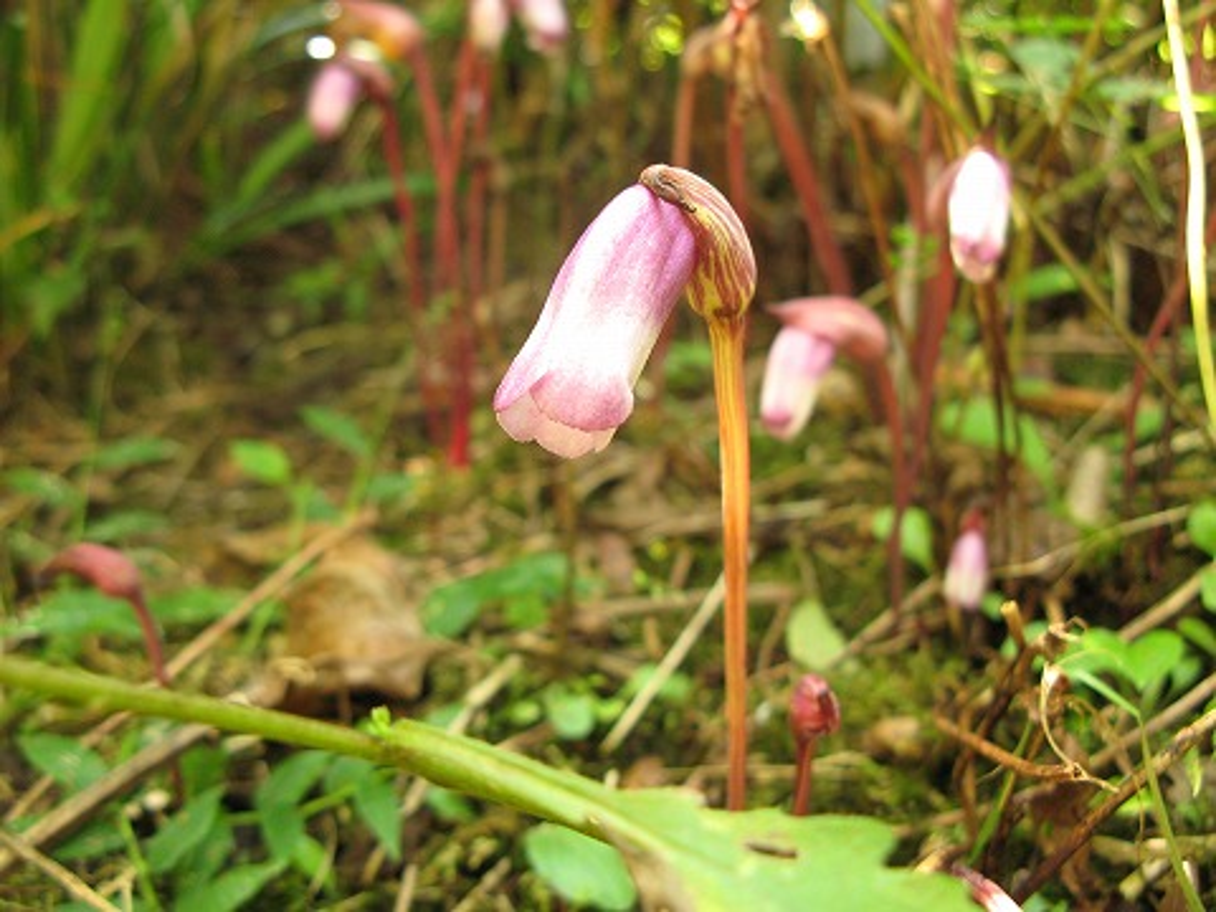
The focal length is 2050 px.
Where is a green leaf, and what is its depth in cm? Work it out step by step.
Pixel: (287, 801)
Endpoints: (272, 857), (305, 751)
Apparent size = √((305 - 272)² + (857 - 751)²) = 111 px
True size ≈ 1.7 cm
Depth = focal length × true size / apparent size = 2050 × 1.7 / 111 = 31.4 cm
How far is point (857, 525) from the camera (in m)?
0.400
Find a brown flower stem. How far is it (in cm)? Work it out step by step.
Pixel: (733, 540)
Endpoints: (728, 323), (738, 809)
Apparent size = √((738 - 728)² + (809 - 323)²) = 486 px
True size ≈ 6.4 cm
Depth = focal length × true size / apparent size = 2050 × 6.4 / 486 = 27.0 cm
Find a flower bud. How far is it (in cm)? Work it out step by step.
Pixel: (814, 355)
Endpoints: (763, 421), (855, 302)
Apparent size = √((855 - 763)² + (421 - 302)²) = 150 px
True size ≈ 2.4 cm
Depth = focal length × true size / apparent size = 2050 × 2.4 / 150 = 32.8 cm
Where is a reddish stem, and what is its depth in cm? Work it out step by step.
Pixel: (895, 480)
Endpoints: (882, 361), (898, 611)
Apparent size = √((898 - 882)² + (611 - 361)²) = 251 px
True size ≈ 4.2 cm
Depth = focal length × true size / apparent size = 2050 × 4.2 / 251 = 34.3 cm
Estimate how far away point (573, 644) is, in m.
0.367
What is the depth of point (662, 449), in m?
0.439
